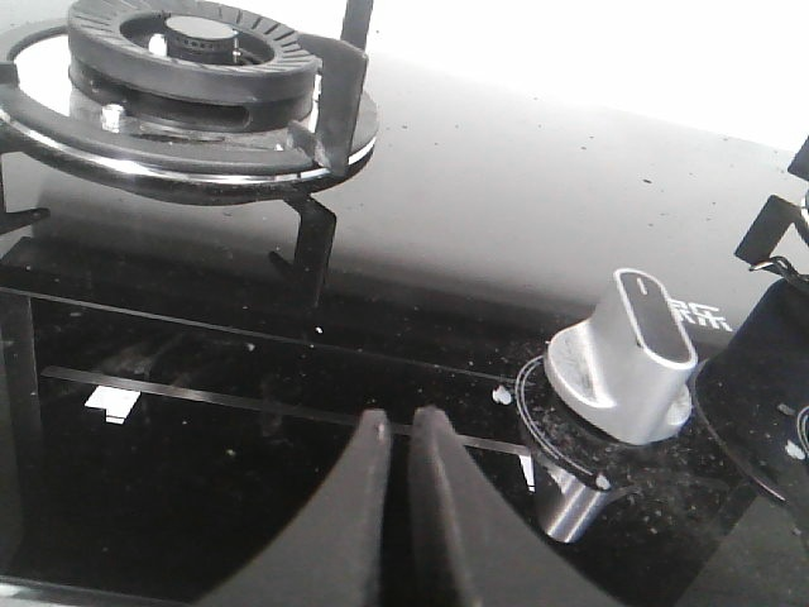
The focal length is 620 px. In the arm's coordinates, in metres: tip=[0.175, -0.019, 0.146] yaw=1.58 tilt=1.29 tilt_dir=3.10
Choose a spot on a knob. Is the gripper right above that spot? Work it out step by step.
Knob: at (622, 359)
Where the gripper would land: (367, 557)
Error right in the picture: about 0.062 m
Error up in the picture: about 0.047 m
Picture right, in the arm's axes = (cos(yaw), sin(yaw)) = (cos(1.58), sin(1.58)) = (-0.009, 1.000)
Picture up, in the arm's axes = (-sin(yaw), cos(yaw)) = (-1.000, -0.009)
Move = error right * picture right + error up * picture up = 0.062 * (-0.009, 1.000) + 0.047 * (-1.000, -0.009) = (-0.048, 0.062) m
Goal = tip + move = (0.175, -0.019) + (-0.048, 0.062) = (0.127, 0.043) m
Distance to move = sqrt((-0.048)^2 + 0.062^2) = 0.078 m
Lined up (within 0.02 m)? 0.078 >= 0.02, so no
